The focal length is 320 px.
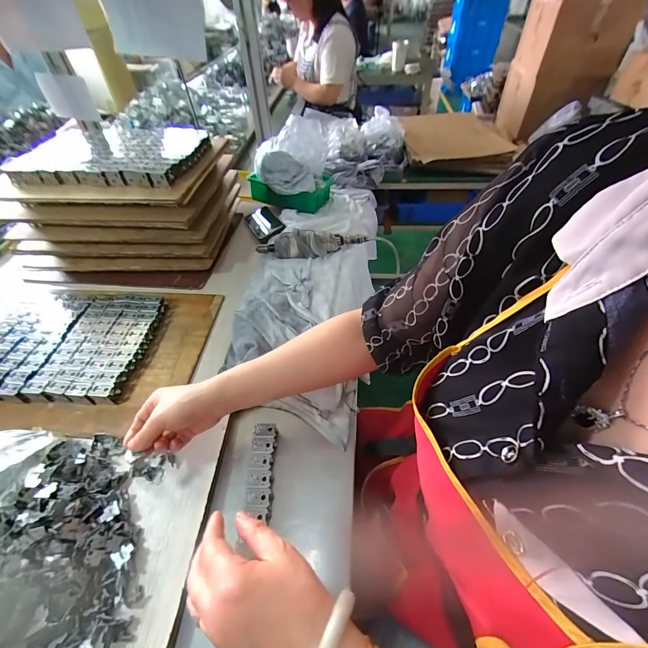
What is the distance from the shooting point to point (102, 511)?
0.399m

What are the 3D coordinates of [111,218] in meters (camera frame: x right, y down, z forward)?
(-0.400, -0.198, 0.607)

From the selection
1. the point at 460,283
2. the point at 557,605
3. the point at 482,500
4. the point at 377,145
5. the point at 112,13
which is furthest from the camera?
the point at 377,145

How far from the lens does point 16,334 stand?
582mm

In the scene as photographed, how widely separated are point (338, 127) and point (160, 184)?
2.847 feet

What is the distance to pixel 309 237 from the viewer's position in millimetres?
683

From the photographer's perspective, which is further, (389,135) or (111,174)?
(389,135)

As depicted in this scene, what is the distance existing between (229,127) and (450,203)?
3.225ft

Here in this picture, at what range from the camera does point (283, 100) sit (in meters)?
2.026

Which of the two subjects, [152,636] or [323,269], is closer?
[152,636]

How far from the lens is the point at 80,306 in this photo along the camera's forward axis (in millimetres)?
633

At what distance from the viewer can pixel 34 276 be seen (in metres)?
0.735

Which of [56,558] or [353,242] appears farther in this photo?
[353,242]

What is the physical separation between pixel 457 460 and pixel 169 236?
62.8 cm

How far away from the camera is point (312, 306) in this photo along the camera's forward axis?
585 mm

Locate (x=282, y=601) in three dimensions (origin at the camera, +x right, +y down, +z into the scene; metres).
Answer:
(-0.029, 0.198, 0.230)

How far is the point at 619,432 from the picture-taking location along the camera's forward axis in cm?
15.0

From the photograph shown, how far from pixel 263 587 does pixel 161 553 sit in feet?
0.743

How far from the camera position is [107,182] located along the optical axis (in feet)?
1.994

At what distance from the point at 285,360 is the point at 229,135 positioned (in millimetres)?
1287

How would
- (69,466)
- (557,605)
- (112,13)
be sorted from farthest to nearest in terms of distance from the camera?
(112,13), (69,466), (557,605)

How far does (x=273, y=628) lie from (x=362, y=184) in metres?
1.071

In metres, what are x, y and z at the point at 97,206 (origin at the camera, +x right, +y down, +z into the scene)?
(-0.425, -0.221, 0.607)
